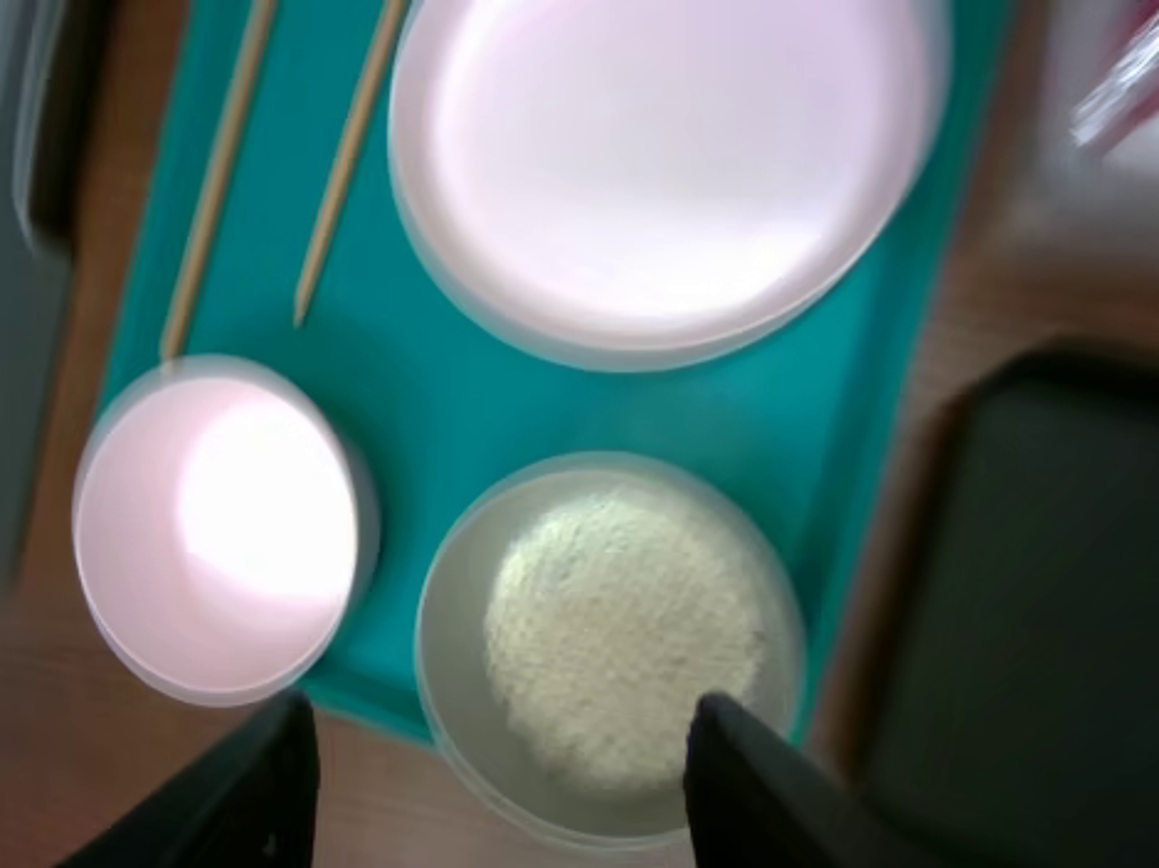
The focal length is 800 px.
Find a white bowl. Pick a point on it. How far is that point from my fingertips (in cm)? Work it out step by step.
Where the fingertips would meet: at (496, 734), depth ≈ 9.5 cm
White bowl: at (223, 501), depth ≈ 31.7 cm
Forward = object depth − fingertip depth = 31.7 − 9.5 = 22.2 cm
Right of the fingertips ≈ -10.9 cm
Down from the fingertips ≈ -1.1 cm
Distance = √(forward² + right² + down²) = √(22.2² + (-10.9)² + (-1.1)²) = 24.8 cm
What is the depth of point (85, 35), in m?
0.360
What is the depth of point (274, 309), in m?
0.338
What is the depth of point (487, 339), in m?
0.313
